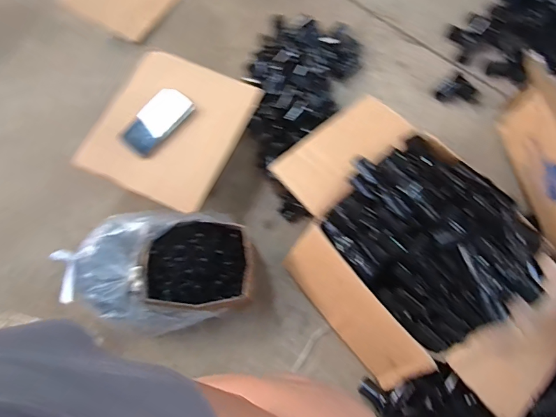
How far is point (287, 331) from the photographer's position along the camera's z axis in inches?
30.65

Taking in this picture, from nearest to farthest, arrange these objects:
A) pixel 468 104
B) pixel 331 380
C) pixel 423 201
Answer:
1. pixel 423 201
2. pixel 331 380
3. pixel 468 104

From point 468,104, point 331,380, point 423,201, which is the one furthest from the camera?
point 468,104

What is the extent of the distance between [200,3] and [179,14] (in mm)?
63

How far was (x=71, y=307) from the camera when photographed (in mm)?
783

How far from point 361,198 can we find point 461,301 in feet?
0.75

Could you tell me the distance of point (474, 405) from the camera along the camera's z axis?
2.212 feet

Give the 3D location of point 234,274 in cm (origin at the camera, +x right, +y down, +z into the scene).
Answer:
(-8.3, 12.8, 77.1)

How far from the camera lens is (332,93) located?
3.007ft

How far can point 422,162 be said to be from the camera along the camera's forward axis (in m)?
0.70

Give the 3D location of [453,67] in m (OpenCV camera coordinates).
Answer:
(0.419, -0.337, 0.940)

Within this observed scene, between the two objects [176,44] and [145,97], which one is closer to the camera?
[145,97]

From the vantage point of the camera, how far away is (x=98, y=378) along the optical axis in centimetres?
23.0

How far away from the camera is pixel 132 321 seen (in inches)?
27.40

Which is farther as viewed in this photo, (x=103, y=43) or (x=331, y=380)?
(x=103, y=43)

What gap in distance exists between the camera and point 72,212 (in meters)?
0.86

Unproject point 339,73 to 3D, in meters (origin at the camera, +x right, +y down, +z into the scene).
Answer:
(0.146, -0.320, 0.936)

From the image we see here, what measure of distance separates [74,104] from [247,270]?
0.65 metres

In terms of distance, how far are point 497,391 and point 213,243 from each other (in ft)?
1.77

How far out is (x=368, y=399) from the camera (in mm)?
713

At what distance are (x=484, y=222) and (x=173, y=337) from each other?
61.1 cm

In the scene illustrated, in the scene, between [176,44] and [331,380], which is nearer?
[331,380]

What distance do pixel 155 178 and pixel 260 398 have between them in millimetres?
489
